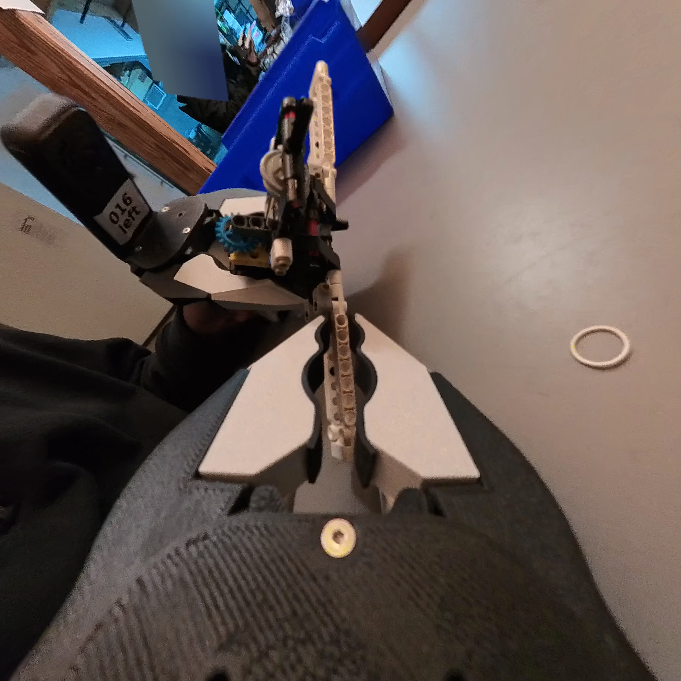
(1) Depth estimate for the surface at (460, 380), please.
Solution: The distance between the lens and the surface at (460, 380) is 140 millimeters.
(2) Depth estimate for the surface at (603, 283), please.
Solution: The distance between the lens and the surface at (603, 283) is 116 millimeters.
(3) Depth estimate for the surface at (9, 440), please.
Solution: The distance between the lens and the surface at (9, 440) is 228 millimeters.
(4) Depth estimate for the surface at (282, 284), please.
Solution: The distance between the lens and the surface at (282, 284) is 174 millimeters.
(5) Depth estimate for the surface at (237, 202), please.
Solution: The distance between the lens and the surface at (237, 202) is 217 millimeters.
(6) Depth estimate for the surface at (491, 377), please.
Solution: The distance between the lens and the surface at (491, 377) is 131 millimeters.
